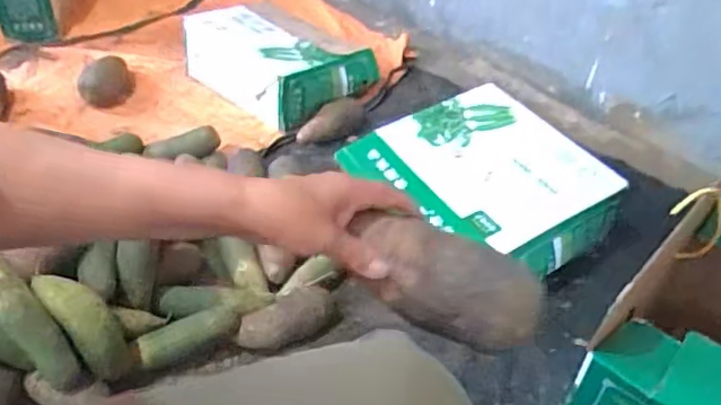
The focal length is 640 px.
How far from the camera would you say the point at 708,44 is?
118.6 centimetres

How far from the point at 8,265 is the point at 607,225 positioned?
866 millimetres

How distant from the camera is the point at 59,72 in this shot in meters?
1.383

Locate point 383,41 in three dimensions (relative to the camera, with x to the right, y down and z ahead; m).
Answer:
(0.054, -0.398, 1.604)

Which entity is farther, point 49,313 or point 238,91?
point 238,91

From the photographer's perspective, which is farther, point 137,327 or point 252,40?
point 252,40

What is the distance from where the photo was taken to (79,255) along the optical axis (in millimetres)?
832

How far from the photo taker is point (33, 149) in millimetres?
400

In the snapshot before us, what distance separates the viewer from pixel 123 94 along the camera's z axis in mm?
1366

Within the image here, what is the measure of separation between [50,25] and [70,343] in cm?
92.6

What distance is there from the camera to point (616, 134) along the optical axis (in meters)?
1.350

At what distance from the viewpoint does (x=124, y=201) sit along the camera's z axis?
41.0 cm

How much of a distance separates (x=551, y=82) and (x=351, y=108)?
0.453 m

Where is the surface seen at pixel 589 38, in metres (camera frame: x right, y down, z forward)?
(0.464, -0.331, 1.337)

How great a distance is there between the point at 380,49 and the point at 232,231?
1215 millimetres

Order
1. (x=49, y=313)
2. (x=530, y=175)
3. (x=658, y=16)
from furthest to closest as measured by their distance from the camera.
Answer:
1. (x=658, y=16)
2. (x=530, y=175)
3. (x=49, y=313)

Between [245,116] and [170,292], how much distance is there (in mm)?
510

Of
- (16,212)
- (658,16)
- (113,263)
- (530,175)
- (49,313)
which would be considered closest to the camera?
(16,212)

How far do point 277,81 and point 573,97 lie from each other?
63.7cm

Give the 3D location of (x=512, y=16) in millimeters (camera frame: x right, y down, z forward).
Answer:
(339, -415, 1467)

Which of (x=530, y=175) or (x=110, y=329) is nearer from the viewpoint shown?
(x=110, y=329)

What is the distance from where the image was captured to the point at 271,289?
990mm

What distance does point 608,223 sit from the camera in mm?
1028
